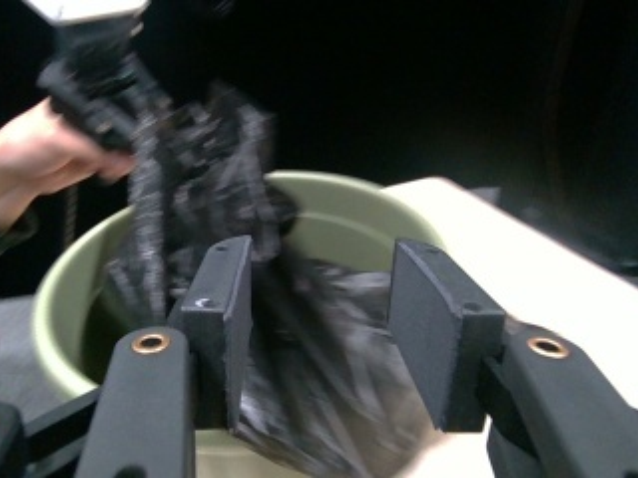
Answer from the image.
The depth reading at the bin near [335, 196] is 0.31 m.
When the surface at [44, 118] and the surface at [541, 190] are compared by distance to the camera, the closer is the surface at [44, 118].
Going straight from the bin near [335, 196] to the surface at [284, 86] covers 1.03 m.
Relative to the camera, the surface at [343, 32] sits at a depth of 1.25 m.
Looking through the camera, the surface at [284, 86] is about 1.25 m away.
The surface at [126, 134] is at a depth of 0.28 m.
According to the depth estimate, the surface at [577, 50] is 1.41 m from the camera.
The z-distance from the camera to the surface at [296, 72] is 1.25 m.
